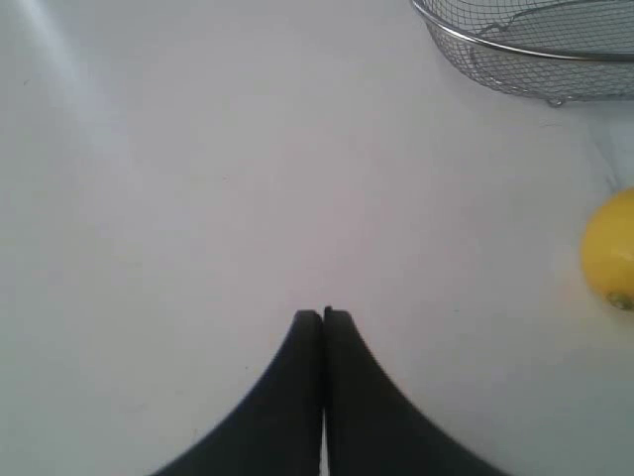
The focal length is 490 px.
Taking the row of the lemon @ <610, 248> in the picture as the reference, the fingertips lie below it.
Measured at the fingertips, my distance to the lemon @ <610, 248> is 0.150 m.
